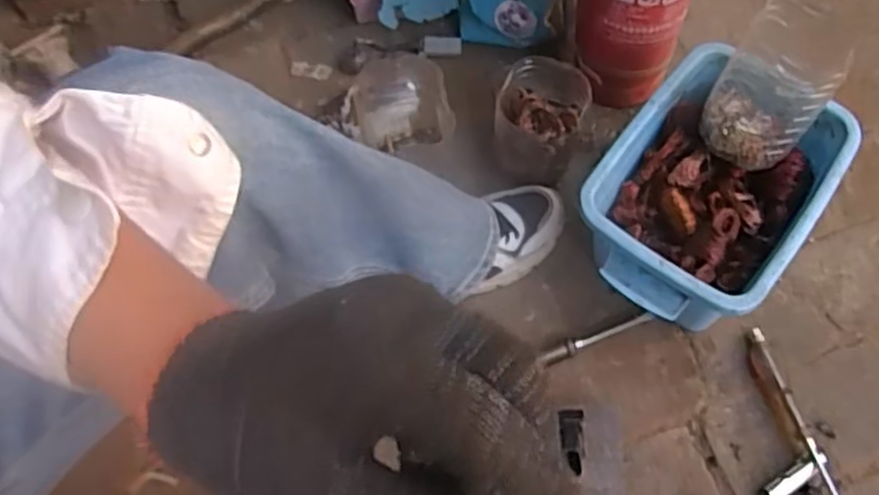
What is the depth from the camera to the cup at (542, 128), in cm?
84.2
